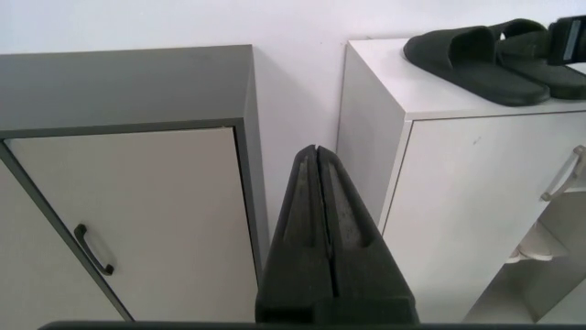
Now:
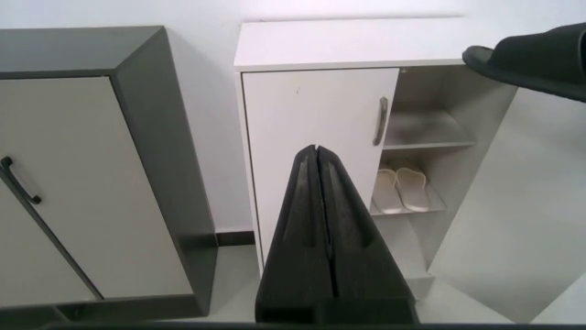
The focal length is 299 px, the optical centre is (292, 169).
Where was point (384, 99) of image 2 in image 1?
[580, 148]
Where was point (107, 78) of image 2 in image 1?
[231, 129]
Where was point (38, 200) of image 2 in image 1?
[111, 270]
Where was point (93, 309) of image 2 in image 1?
out of view
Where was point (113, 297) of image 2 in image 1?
out of view
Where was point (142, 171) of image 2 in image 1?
[246, 236]
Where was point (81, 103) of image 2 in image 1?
[189, 160]
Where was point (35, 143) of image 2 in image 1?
[118, 209]
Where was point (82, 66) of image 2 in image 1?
[195, 113]
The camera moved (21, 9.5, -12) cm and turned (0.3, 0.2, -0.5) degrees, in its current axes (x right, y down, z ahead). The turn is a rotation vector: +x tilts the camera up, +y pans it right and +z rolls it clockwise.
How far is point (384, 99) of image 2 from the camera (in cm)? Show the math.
Same point in image 1: (580, 148)
Lens distortion: small
With the camera's turn undone = (580, 148) rotated by (-0.3, -0.2, 0.5) degrees = (578, 152)
Parallax in x = 578 − 384 = 194 px
Pixels from centre = 578 − 292 = 286 px
Depth = (focal length × move right − pixels from centre × move ahead) / parallax = (299 × 21 − 286 × (-12)) / 194 = (6279 − (-3432)) / 194 = 9711 / 194 = 50.1 cm
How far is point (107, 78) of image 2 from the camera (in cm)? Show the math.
Same point in image 1: (231, 129)
Lens distortion: small
With the camera's turn undone = (231, 129) rotated by (-0.3, -0.2, 0.5) degrees = (230, 130)
Parallax in x = 230 − 107 = 123 px
Pixels from centre = 230 − 292 = -62 px
Depth = (focal length × move right − pixels from centre × move ahead) / parallax = (299 × 21 − (-62) × (-12)) / 123 = (6279 − 744) / 123 = 5535 / 123 = 45.0 cm
